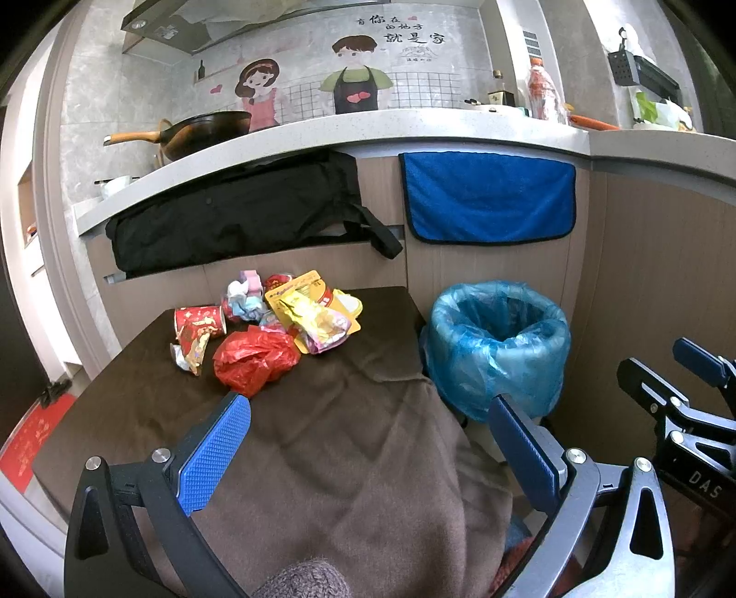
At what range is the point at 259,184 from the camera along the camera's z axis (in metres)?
0.464

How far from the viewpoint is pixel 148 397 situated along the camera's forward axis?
0.991ft

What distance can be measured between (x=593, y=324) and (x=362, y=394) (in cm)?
53.8

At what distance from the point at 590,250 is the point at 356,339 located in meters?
0.531

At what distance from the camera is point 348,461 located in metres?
0.224

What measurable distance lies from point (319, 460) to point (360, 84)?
113.1 cm

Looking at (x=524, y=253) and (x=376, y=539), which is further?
(x=524, y=253)

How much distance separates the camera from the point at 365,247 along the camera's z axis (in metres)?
0.521

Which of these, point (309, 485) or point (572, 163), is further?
point (572, 163)

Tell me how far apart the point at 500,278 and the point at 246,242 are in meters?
0.514

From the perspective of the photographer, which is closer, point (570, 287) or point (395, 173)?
point (395, 173)

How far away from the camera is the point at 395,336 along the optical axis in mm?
399

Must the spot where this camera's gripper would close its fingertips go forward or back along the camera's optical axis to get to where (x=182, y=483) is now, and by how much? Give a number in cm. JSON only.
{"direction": "back", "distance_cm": 7.6}

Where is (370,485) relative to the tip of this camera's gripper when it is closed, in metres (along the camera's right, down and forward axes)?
(0.002, 0.108, 0.070)

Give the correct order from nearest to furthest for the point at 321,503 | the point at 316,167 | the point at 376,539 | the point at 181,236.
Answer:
the point at 376,539
the point at 321,503
the point at 316,167
the point at 181,236

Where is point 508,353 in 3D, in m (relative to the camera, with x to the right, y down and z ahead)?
(0.179, 0.054, 0.329)

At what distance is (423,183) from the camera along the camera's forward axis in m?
0.447

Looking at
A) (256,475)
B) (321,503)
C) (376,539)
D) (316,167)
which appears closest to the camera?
(376,539)

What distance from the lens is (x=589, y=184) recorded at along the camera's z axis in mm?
419

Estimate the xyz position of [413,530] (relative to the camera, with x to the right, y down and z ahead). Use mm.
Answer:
(33, 161, 160)

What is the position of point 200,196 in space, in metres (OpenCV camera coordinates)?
(-0.345, -0.236, 0.472)

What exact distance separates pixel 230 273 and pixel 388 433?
1.584 ft

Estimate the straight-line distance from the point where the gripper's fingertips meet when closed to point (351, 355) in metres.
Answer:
0.236

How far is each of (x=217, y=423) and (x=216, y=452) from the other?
1.0cm

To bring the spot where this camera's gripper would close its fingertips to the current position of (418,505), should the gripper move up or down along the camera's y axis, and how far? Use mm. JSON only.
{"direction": "down", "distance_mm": 116}

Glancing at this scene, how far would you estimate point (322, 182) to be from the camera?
1.514 feet

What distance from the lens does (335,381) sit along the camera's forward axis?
32.3 centimetres
